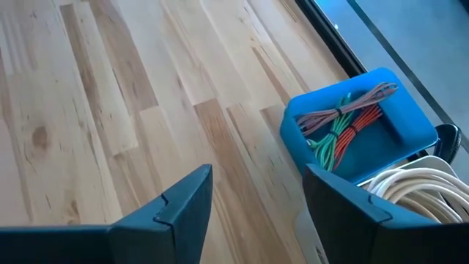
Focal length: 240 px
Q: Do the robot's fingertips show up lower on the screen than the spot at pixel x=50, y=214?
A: No.
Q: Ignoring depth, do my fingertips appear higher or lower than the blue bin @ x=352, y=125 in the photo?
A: Lower.
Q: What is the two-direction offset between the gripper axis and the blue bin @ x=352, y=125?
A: 157 mm right; 59 mm down.
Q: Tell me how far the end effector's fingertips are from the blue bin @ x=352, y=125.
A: About 292 mm.
